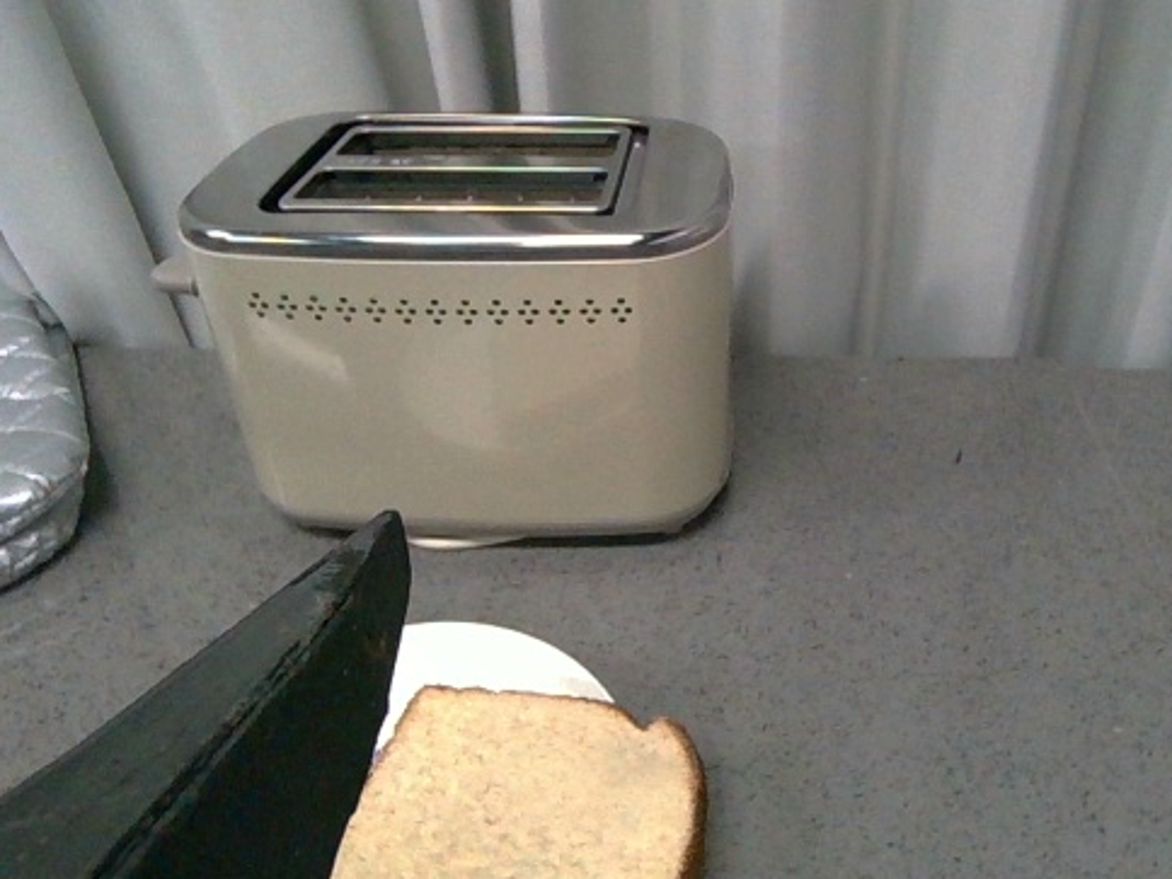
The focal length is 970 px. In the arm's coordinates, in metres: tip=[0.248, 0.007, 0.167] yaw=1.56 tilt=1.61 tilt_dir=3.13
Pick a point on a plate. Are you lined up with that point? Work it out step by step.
Plate: pixel (466, 655)
Going straight down, the gripper lands: below the image
Error right in the image ≈ -0.122 m
Error up in the image ≈ 0.225 m
Image right, in the arm's axes = (cos(yaw), sin(yaw)) = (cos(1.56), sin(1.56)) = (0.011, 1.000)
Image up, in the arm's axes = (-sin(yaw), cos(yaw)) = (-1.000, 0.011)
Move = error right × image right + error up × image up = -0.122 × (0.011, 1.000) + 0.225 × (-1.000, 0.011) = (-0.226, -0.120) m
Goal = tip + move = (0.248, 0.007) + (-0.226, -0.120) = (0.022, -0.113) m
Length of the move = √((-0.226)² + (-0.120)²) = 0.256 m
Lined up (within 0.02 m)? 0.256 ≥ 0.02, so no
